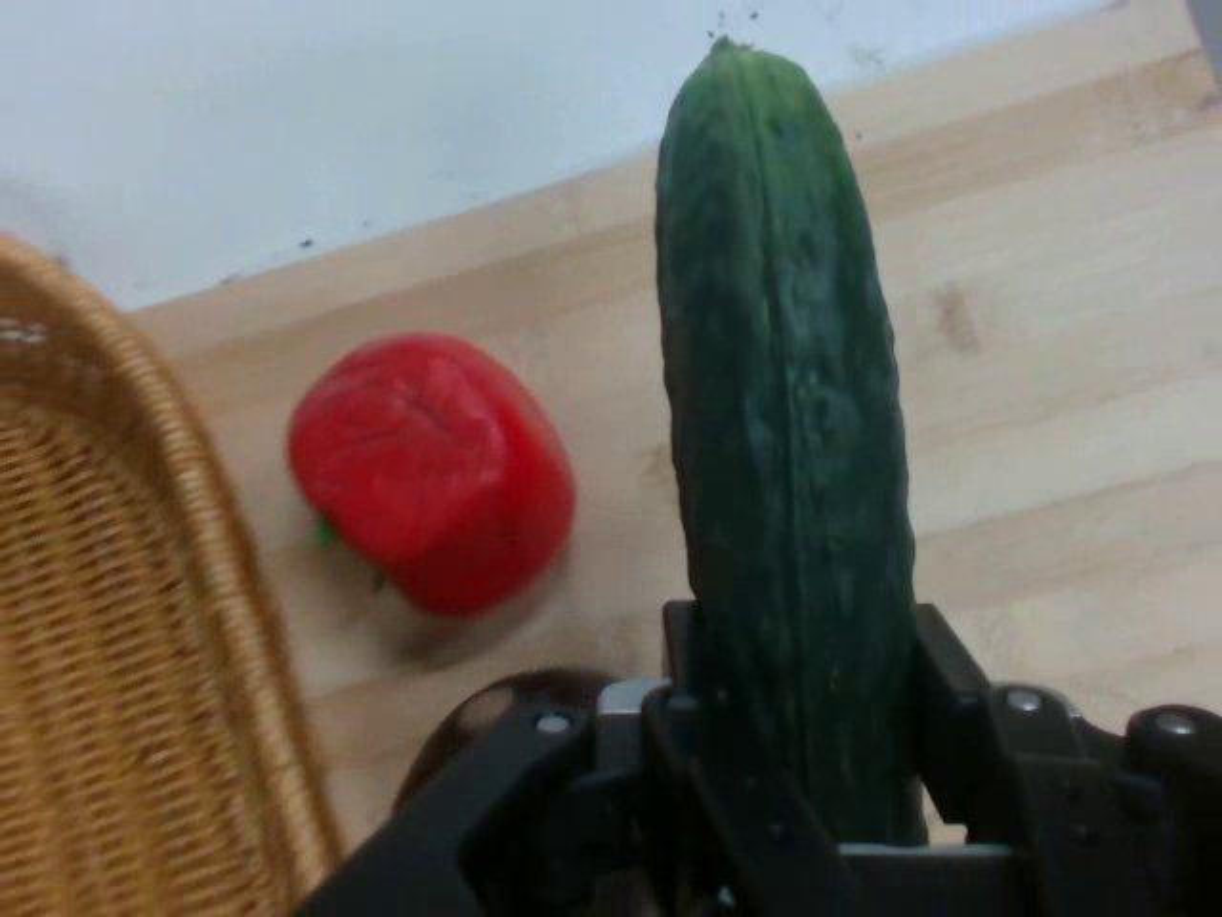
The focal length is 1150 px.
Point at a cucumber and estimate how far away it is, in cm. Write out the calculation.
Position in the image: (785, 440)
Endpoints: (673, 455), (903, 433)
Apparent size = sqrt((903 - 673)^2 + (455 - 433)^2) = 231 px
Real size: about 3.1 cm
Distance = focal length * real size / apparent size = 1150 * 3.1 / 231 = 15.4 cm
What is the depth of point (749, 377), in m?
0.151
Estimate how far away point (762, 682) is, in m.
0.149
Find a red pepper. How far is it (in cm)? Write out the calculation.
Position in the image: (436, 472)
Endpoints: (334, 364), (542, 572)
Apparent size = sqrt((542 - 334)^2 + (572 - 364)^2) = 294 px
Real size: about 8.1 cm
Distance = focal length * real size / apparent size = 1150 * 8.1 / 294 = 31.7 cm
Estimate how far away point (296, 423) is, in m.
0.316
